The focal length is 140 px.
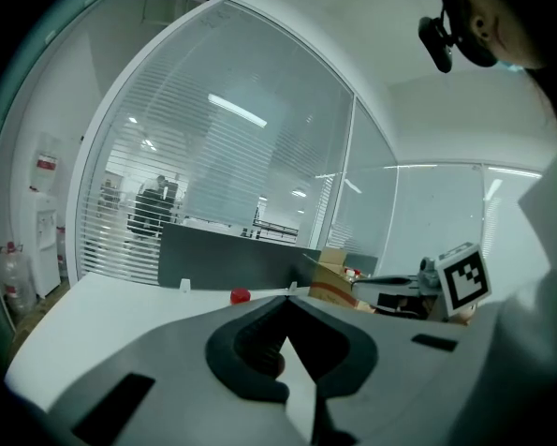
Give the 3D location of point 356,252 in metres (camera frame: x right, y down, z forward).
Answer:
(0.699, 0.267, 1.155)

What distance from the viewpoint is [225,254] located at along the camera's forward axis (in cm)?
53.8

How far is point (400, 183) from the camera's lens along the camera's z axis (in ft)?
4.943

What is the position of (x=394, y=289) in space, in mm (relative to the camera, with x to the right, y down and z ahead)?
(155, 89, 144)

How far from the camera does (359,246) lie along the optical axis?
1.168 metres

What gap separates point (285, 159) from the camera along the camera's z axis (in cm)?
69.4

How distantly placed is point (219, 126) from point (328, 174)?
0.681m

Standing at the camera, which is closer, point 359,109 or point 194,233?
point 194,233

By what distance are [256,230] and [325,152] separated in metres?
0.649

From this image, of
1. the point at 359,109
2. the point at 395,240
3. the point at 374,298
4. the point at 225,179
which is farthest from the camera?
the point at 395,240

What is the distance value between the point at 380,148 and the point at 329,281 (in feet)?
5.031

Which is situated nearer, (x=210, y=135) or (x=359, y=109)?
(x=210, y=135)

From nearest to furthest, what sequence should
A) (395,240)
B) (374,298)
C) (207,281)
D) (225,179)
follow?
(374,298)
(207,281)
(225,179)
(395,240)

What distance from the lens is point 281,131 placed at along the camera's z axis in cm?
65.4

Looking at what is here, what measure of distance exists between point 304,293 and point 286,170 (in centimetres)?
67.8

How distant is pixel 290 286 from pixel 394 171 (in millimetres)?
1957

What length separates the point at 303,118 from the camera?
0.704 m

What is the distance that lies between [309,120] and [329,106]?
0.268 metres

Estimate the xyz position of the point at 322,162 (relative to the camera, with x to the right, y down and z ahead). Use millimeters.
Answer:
(274, -382, 825)

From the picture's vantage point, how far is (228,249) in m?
0.544

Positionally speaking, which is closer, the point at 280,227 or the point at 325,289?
the point at 325,289

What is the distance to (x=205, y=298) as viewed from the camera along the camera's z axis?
1.527 ft

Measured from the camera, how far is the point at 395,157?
144.0 cm
